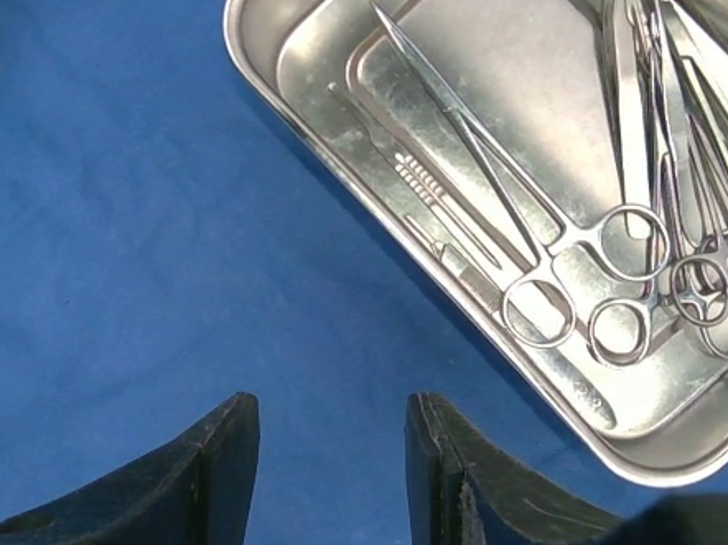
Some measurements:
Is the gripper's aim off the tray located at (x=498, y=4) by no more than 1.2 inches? No
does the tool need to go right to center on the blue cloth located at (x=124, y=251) No
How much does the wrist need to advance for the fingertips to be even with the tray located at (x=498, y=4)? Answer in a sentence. The forward distance from the fingertips along the gripper's axis to the tray located at (x=498, y=4) is 18.9 centimeters.
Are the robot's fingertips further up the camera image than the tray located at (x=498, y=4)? No.
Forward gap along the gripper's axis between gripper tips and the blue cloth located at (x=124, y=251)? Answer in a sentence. The forward distance from the fingertips along the gripper's axis to the blue cloth located at (x=124, y=251) is 12.0 centimeters.
